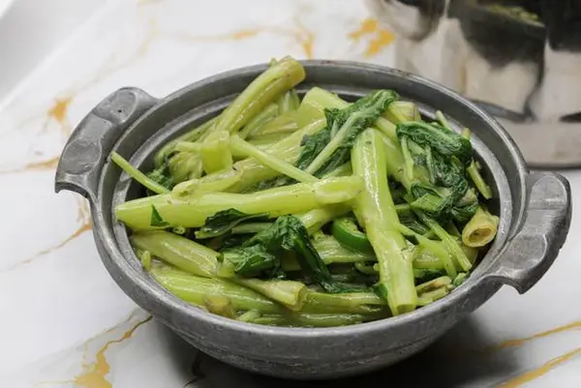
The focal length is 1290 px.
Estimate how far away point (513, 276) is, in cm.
56.2
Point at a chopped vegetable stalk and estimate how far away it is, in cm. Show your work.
Position in the image: (239, 202)
Opposite edges: (117, 216), (361, 187)
Apparent span = √((361 − 117)² + (216 − 187)²) = 246 px
True span ≈ 11.8 cm
Distance = focal length × true span / apparent span = 1290 × 11.8 / 246 = 61.9 cm
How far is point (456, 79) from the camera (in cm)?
75.1
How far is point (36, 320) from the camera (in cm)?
68.8
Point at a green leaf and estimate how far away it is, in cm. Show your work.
Position in the image: (437, 139)
Opposite edges: (398, 124), (472, 153)
Apparent span = √((472 − 398)² + (153 − 124)²) = 79 px
True span ≈ 3.9 cm
Distance = focal length × true span / apparent span = 1290 × 3.9 / 79 = 63.7 cm
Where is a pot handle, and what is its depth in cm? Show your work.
Position in the image: (536, 233)
Opposite edges: (513, 286), (561, 175)
Apparent span = √((561 − 513)² + (286 − 175)²) = 121 px
True span ≈ 5.4 cm
Distance = focal length × true span / apparent span = 1290 × 5.4 / 121 = 57.6 cm
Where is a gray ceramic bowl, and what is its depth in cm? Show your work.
Position in the image: (311, 347)
Opposite edges: (55, 185), (555, 251)
Apparent span = √((555 − 55)² + (251 − 185)²) = 504 px
True span ≈ 23.5 cm
Distance = focal length × true span / apparent span = 1290 × 23.5 / 504 = 60.1 cm
